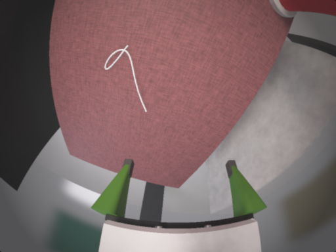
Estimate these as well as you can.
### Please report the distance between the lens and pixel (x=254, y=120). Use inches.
19.9 inches

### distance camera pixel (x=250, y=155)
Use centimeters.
47.6 centimeters

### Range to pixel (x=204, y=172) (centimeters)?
212.5 centimeters

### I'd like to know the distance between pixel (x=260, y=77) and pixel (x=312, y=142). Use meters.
0.265 meters

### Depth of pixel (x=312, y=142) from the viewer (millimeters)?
211 millimeters

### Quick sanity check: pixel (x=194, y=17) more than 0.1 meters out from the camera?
yes

